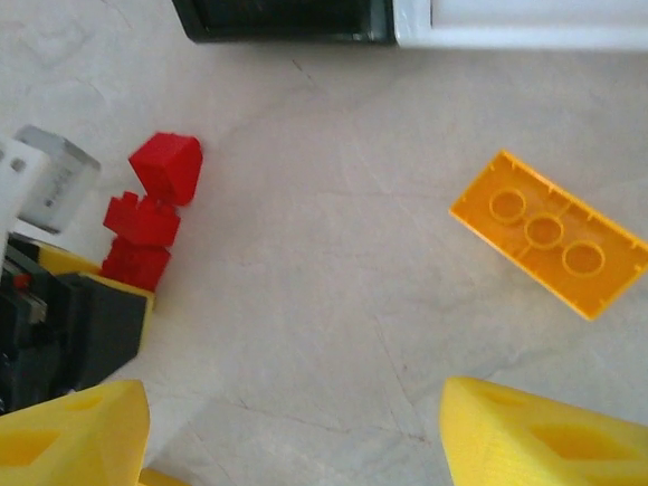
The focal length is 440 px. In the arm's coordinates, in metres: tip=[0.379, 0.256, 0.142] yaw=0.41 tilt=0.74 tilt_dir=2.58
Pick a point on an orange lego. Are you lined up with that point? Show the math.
Orange lego: at (548, 232)
Going straight down, the gripper lands at: (416, 342)
Gap right in the picture ≈ 0.055 m
Gap up in the picture ≈ 0.045 m
Picture right, in the arm's axes = (cos(yaw), sin(yaw)) = (cos(0.41), sin(0.41)) = (0.917, 0.399)
Picture up, in the arm's axes = (-sin(yaw), cos(yaw)) = (-0.399, 0.917)
Move = gap right × picture right + gap up × picture up = 0.055 × (0.917, 0.399) + 0.045 × (-0.399, 0.917) = (0.032, 0.063) m
New position = tip + move = (0.379, 0.256) + (0.032, 0.063) = (0.411, 0.319) m
Length of the move = √(0.032² + 0.063²) = 0.071 m
Lined up (within 0.02 m)? 0.071 ≥ 0.02, so no
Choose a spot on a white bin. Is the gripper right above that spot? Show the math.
White bin: at (514, 11)
Going straight down, the gripper lands at: (416, 342)
Gap right in the picture ≈ 0.050 m
Gap up in the picture ≈ 0.123 m
Picture right, in the arm's axes = (cos(yaw), sin(yaw)) = (cos(0.41), sin(0.41)) = (0.917, 0.399)
Picture up, in the arm's axes = (-sin(yaw), cos(yaw)) = (-0.399, 0.917)
Move = gap right × picture right + gap up × picture up = 0.050 × (0.917, 0.399) + 0.123 × (-0.399, 0.917) = (-0.003, 0.133) m
New position = tip + move = (0.379, 0.256) + (-0.003, 0.133) = (0.376, 0.389) m
Length of the move = √((-0.003)² + 0.133²) = 0.133 m
Lined up (within 0.02 m)? 0.133 ≥ 0.02, so no
